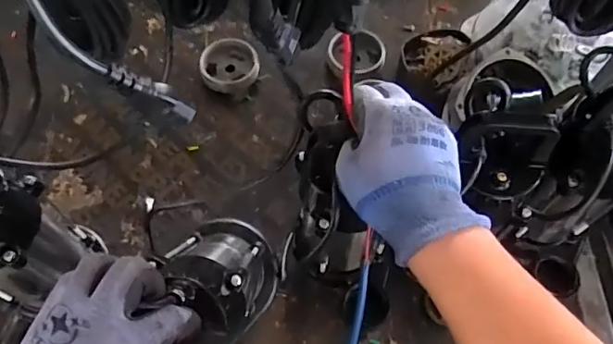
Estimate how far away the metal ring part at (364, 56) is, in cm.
83.0
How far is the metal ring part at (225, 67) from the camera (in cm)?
81.8
